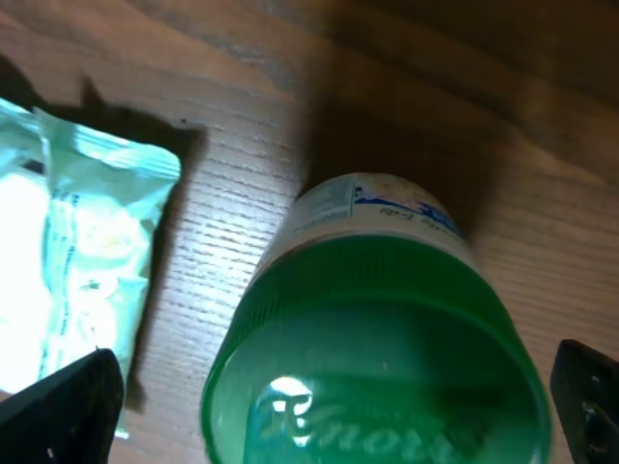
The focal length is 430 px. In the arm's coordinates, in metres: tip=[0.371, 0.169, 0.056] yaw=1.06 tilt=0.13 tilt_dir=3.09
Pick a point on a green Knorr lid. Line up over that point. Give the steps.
Green Knorr lid: pixel (375, 372)
Going straight down, the gripper lands at: (327, 383)
Offset right in the picture: about 0.009 m
Offset up in the picture: about 0.015 m
Picture right, in the arm's axes = (cos(yaw), sin(yaw)) = (cos(1.06), sin(1.06)) = (0.489, 0.872)
Picture up, in the arm's axes = (-sin(yaw), cos(yaw)) = (-0.872, 0.489)
Move = offset right * picture right + offset up * picture up = 0.009 * (0.489, 0.872) + 0.015 * (-0.872, 0.489) = (-0.009, 0.015) m
New position = tip + move = (0.371, 0.169) + (-0.009, 0.015) = (0.362, 0.184) m
Length of the move = sqrt((-0.009)^2 + 0.015^2) = 0.017 m
Lined up already (within 0.02 m)? 0.017 < 0.02, so yes
